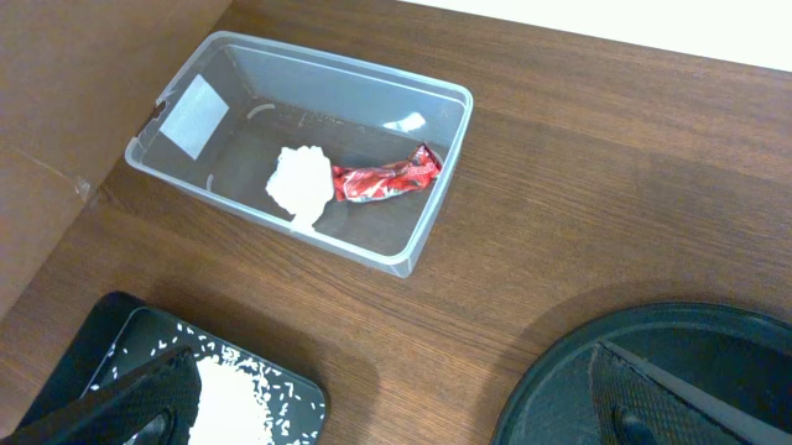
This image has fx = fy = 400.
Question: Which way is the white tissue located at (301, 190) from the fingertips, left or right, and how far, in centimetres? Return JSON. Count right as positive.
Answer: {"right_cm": -10.6}

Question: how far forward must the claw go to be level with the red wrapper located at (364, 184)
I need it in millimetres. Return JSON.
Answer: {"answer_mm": 338}

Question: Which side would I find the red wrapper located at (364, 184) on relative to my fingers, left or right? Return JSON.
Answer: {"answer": "left"}

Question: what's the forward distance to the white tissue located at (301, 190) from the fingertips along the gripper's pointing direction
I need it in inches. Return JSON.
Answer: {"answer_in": 13.5}

